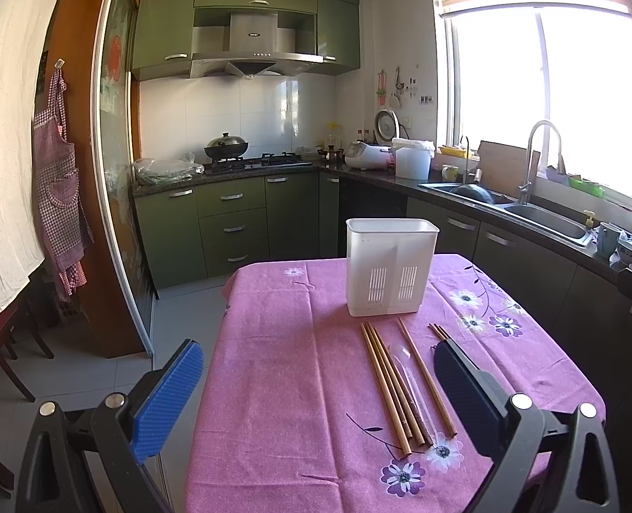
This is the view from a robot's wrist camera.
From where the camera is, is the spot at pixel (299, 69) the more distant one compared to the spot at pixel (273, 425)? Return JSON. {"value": true}
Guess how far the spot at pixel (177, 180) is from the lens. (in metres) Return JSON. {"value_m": 1.57}
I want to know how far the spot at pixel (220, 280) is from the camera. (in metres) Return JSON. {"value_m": 1.98}
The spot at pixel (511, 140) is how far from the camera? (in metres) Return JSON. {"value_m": 1.21}
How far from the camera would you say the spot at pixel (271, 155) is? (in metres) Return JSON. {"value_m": 2.06}
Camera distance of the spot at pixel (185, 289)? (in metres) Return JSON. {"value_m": 1.85}
